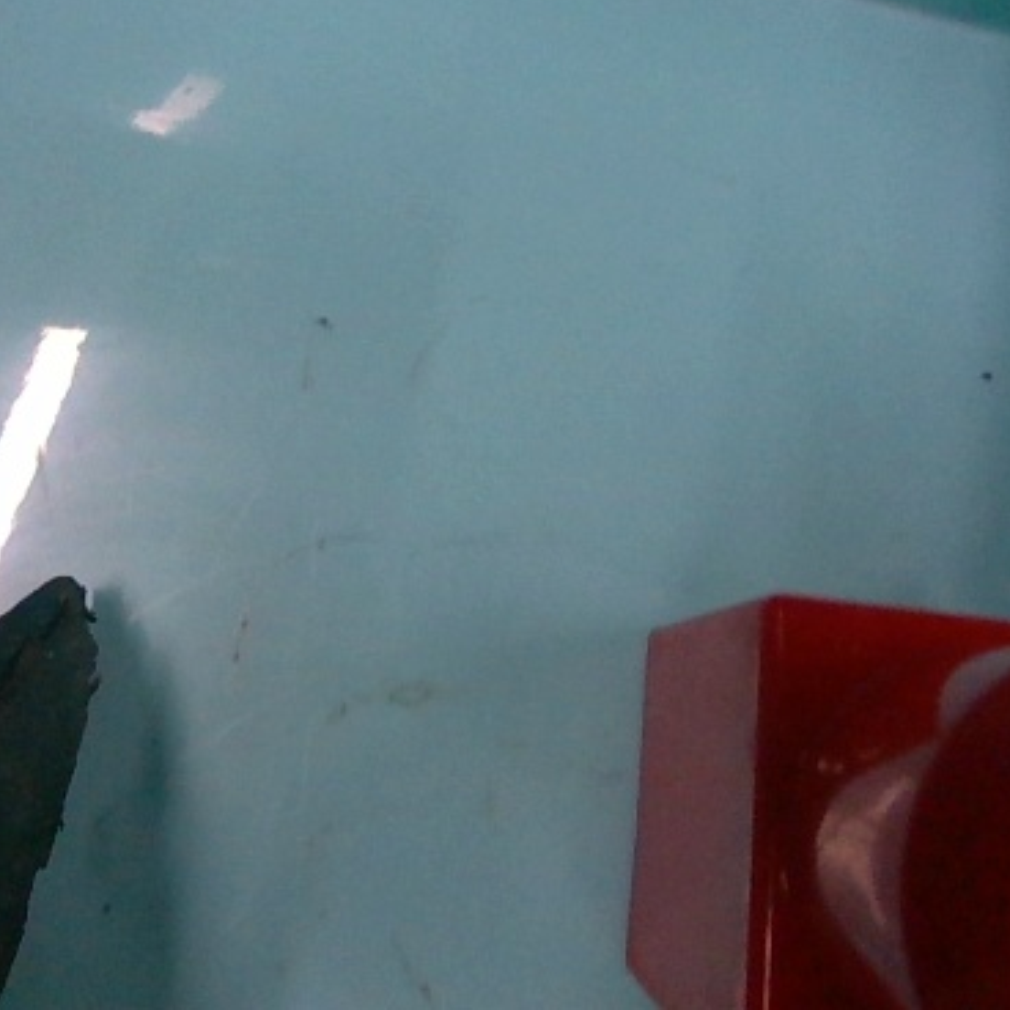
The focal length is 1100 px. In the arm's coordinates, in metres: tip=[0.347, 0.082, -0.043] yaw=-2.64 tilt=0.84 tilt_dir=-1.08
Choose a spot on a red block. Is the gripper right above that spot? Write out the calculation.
Red block: at (978, 819)
Where the gripper would land: (539, 631)
Error right in the image ≈ 0.020 m
Error up in the image ≈ -0.014 m
Image right, in the arm's axes = (cos(yaw), sin(yaw)) = (cos(-2.64), sin(-2.64)) = (-0.877, -0.481)
Image up, in the arm's axes = (-sin(yaw), cos(yaw)) = (0.481, -0.877)
Move = error right * image right + error up * image up = 0.020 * (-0.877, -0.481) + (-0.014) * (0.481, -0.877) = (-0.024, 0.003) m
Goal = tip + move = (0.347, 0.082) + (-0.024, 0.003) = (0.323, 0.085) m
Length of the move = sqrt((-0.024)^2 + 0.003^2) = 0.024 m
Lined up (within 0.02 m)? 0.024 >= 0.02, so no
